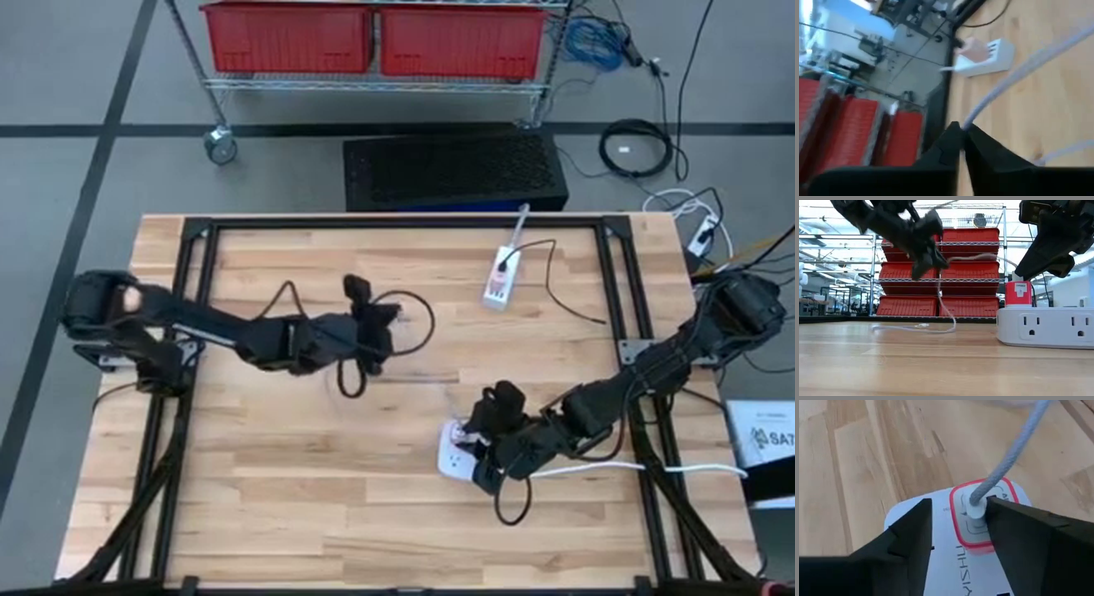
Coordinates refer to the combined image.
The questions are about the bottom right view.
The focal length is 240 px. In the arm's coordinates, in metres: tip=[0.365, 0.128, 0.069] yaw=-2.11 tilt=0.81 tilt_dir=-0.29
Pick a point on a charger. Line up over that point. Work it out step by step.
Charger: pixel (959, 525)
Spot straight below the gripper: (962, 514)
Gap right in the image: about -0.002 m
Gap up in the image: about -0.005 m
Image right, in the arm's axes = (cos(yaw), sin(yaw)) = (cos(-2.11), sin(-2.11)) = (-0.513, -0.858)
Image up, in the arm's axes = (-sin(yaw), cos(yaw)) = (0.858, -0.513)
Move = gap right * image right + gap up * image up = -0.002 * (-0.513, -0.858) + (-0.005) * (0.858, -0.513) = (-0.003, 0.004) m
Target = tip + move = (0.365, 0.128) + (-0.003, 0.004) = (0.362, 0.132) m
Length of the move = sqrt((-0.003)^2 + 0.004^2) = 0.005 m
Already lined up (within 0.02 m)? 0.005 < 0.02, so yes
